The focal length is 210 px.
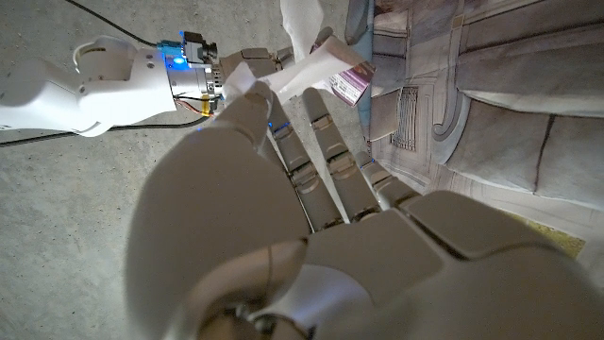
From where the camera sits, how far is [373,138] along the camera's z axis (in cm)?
86.1

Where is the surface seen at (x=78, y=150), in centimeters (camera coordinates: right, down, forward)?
(-64.3, -6.6, 61.9)

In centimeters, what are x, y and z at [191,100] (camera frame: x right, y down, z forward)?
(-15.1, -9.7, 29.8)

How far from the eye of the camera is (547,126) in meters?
0.364

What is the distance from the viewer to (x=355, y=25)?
2.471 ft

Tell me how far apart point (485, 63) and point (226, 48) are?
67.7 cm

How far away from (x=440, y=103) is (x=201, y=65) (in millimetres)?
589

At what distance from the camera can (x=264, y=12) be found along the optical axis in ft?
2.185

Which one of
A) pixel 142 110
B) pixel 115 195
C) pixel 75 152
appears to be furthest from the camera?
pixel 115 195

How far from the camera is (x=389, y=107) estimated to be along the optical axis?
2.508ft

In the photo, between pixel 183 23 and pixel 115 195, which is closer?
pixel 183 23

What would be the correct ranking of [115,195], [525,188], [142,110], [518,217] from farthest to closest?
[115,195]
[518,217]
[525,188]
[142,110]

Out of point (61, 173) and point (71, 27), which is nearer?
point (71, 27)

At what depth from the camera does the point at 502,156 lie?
0.436 meters

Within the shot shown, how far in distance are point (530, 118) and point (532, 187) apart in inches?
4.76

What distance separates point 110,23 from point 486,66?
909mm

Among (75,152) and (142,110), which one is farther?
(75,152)

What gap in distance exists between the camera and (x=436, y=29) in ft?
1.776

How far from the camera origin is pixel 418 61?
61.5 cm

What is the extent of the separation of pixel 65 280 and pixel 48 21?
2.422 ft

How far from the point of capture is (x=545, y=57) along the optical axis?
1.195ft

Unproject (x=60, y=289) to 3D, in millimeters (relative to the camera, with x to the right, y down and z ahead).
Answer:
(-826, 367, 735)

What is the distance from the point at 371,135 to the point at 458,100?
0.356m
